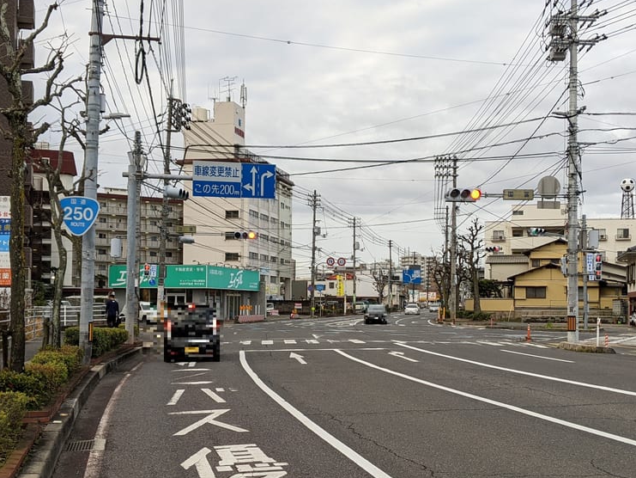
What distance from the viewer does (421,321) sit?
2666 inches

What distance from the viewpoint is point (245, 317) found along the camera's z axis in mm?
69064

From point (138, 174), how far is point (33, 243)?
27.4m

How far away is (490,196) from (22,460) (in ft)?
73.4

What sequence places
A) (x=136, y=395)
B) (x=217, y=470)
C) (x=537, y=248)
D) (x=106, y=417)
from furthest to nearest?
(x=537, y=248) > (x=136, y=395) > (x=106, y=417) > (x=217, y=470)

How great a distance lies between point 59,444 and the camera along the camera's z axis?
28.4ft

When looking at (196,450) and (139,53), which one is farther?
(139,53)

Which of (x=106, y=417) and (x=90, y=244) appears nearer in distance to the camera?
(x=106, y=417)

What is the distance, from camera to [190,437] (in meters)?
9.24

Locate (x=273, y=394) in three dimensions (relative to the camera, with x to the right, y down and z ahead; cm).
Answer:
(-81, 285, 1352)

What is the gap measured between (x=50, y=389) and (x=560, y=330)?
40.0 m

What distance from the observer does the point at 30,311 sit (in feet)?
98.6

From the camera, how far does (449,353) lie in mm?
23735

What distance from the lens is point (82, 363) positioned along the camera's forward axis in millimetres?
17282

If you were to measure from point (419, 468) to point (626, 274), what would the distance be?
205 feet

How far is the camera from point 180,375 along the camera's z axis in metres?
17.6

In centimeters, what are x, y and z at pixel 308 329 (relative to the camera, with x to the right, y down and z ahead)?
(-56, 556, 4522)

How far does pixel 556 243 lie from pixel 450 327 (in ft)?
65.7

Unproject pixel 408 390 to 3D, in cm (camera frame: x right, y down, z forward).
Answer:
(171, 285, 1382)

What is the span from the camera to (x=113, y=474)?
24.0 ft

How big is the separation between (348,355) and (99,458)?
1544 centimetres

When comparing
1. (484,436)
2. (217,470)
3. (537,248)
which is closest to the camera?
(217,470)

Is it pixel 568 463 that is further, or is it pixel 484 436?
pixel 484 436
